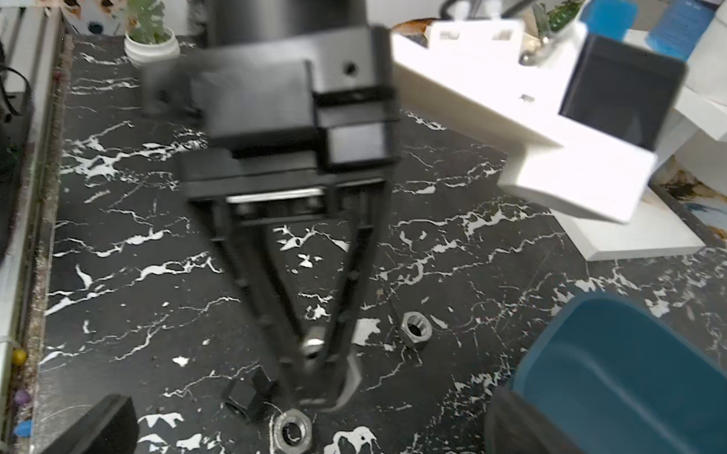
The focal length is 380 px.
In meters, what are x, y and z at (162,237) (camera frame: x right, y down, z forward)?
(-0.174, 0.008, 0.305)

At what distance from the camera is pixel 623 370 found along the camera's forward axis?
1.081ft

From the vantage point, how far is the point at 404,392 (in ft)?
0.95

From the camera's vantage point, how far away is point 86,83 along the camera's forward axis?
39.3 cm

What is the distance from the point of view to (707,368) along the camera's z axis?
29.4 cm

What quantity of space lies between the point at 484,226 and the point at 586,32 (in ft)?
0.97

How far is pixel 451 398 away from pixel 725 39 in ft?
1.04

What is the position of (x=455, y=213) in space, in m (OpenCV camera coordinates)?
(0.094, -0.015, 0.419)

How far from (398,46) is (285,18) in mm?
36

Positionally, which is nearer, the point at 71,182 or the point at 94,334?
the point at 94,334

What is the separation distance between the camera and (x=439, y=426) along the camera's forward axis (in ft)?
0.92

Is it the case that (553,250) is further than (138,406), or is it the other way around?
(553,250)

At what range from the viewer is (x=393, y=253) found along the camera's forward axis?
363 millimetres

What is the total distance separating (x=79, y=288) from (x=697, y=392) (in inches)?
17.66

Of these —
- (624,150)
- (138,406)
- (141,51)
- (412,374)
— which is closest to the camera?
(624,150)

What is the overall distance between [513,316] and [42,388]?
36.0 centimetres

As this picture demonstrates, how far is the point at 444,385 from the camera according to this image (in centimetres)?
30.1

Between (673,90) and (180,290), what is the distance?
298 millimetres

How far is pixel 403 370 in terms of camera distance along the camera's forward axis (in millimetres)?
298

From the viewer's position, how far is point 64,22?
474 mm

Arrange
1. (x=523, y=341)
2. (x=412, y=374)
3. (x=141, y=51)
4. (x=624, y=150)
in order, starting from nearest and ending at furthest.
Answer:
(x=624, y=150) < (x=412, y=374) < (x=523, y=341) < (x=141, y=51)

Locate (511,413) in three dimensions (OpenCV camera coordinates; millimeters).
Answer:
(35, 42, 100)

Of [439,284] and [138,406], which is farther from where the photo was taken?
[439,284]
